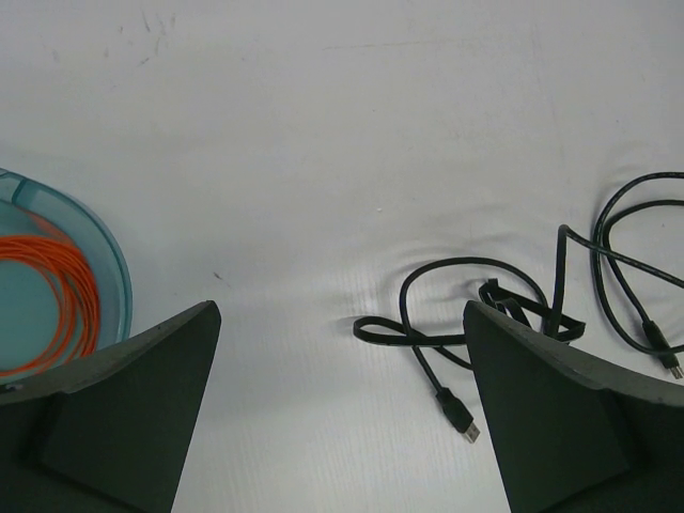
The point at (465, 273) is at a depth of 33.8 centimetres.
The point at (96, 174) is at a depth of 31.1 centimetres.
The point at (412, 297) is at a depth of 33.1 centimetres.
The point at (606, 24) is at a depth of 38.0 centimetres.
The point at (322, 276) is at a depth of 32.4 centimetres.
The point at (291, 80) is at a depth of 33.7 centimetres.
